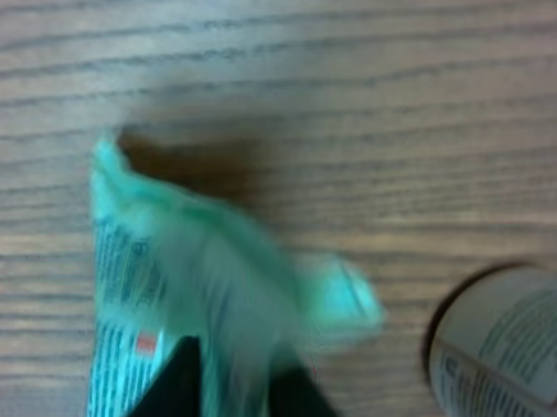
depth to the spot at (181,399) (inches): 2.7
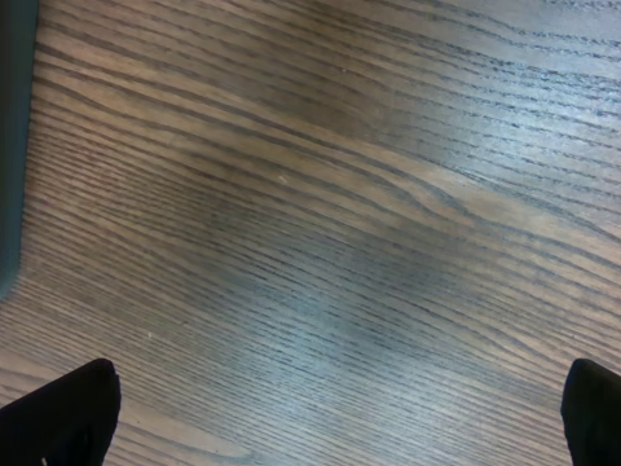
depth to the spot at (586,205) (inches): 5.8
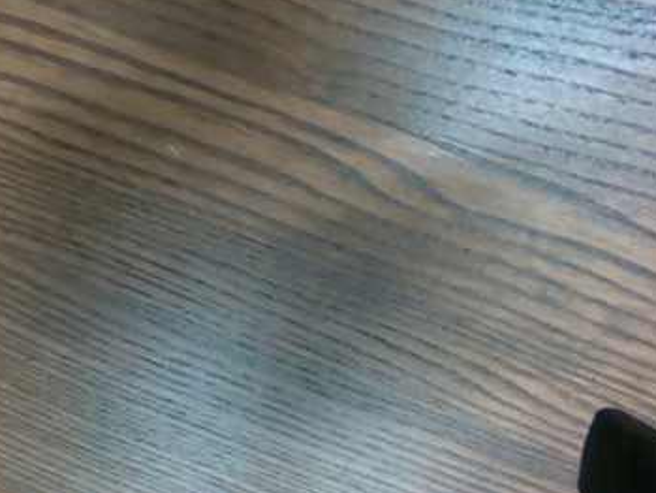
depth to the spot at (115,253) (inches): 6.8
